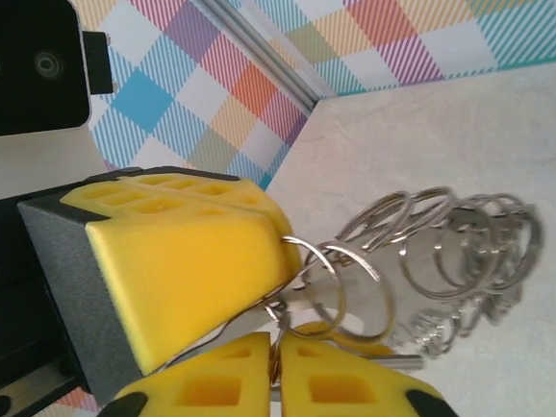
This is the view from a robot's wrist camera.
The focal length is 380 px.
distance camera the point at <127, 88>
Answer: About 688 mm.
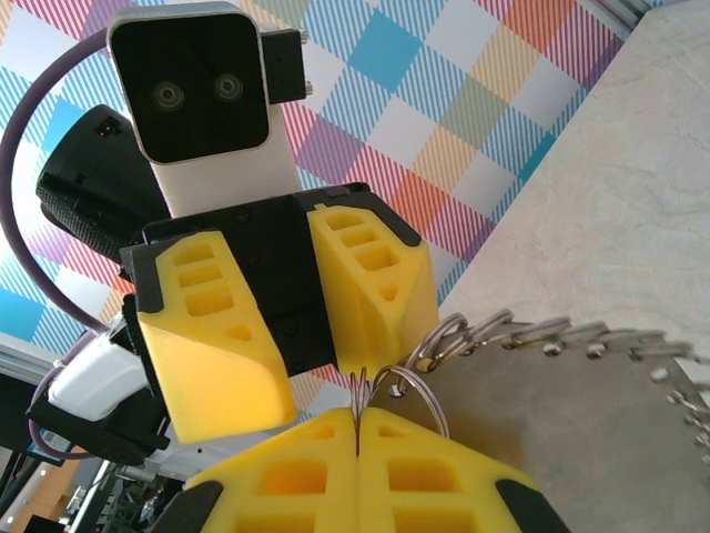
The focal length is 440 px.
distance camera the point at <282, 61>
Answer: About 144 mm.
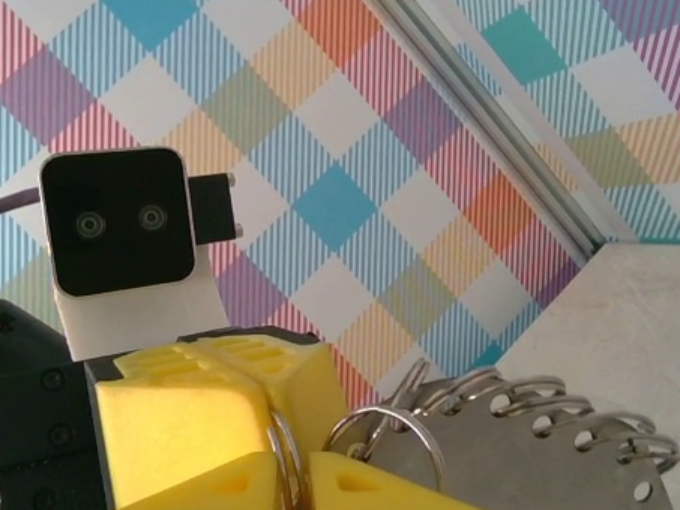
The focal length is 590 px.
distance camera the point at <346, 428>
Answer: About 116 mm.
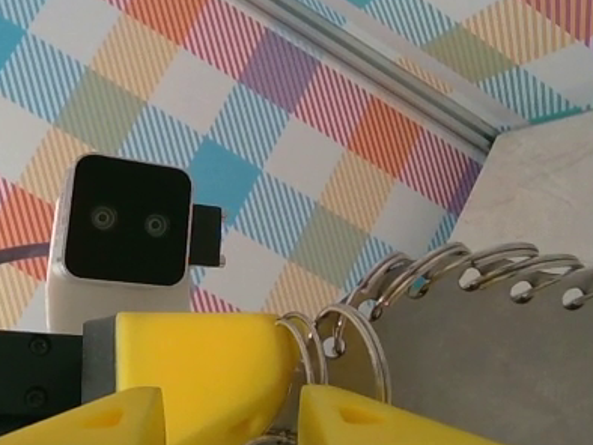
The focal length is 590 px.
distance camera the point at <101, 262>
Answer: About 183 mm.
